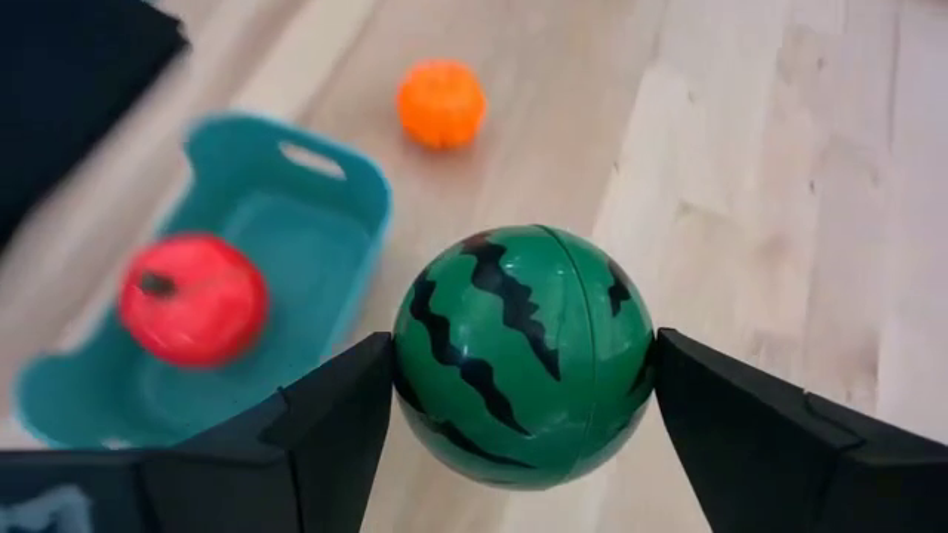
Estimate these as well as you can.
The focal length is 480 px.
Query: After rotating the image 360 degrees, does the red tomato near (193, 301) appear to the left of the round toy watermelon?
Result: Yes.
Query: If x-coordinates increased from the right edge toward the left edge, would the round toy watermelon have a lower x-coordinate than the red tomato near (193, 301)?
Result: Yes.
Query: If depth is the z coordinate along the optical axis, pointing away from the lens, is the depth of the round toy watermelon higher than that of the red tomato near (193, 301)?
Result: No.
